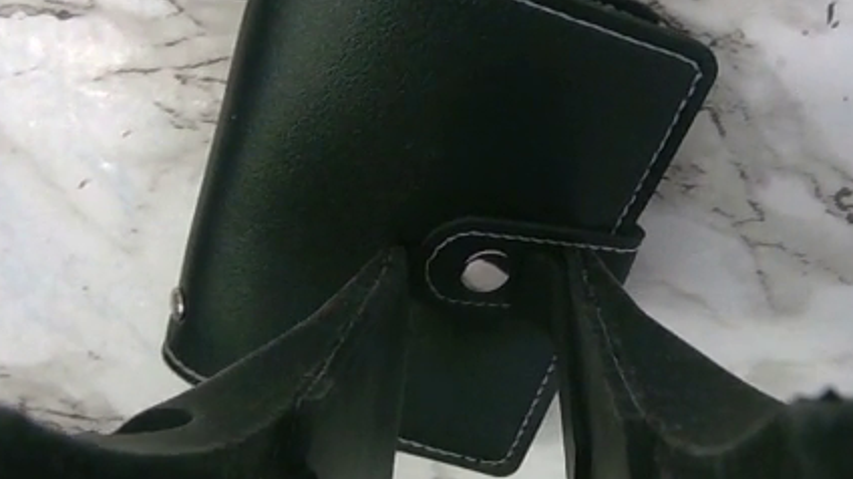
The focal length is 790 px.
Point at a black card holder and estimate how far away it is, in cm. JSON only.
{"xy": [429, 101], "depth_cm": 13.3}
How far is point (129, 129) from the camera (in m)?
0.161
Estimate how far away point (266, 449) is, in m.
0.059
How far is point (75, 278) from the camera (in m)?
0.177
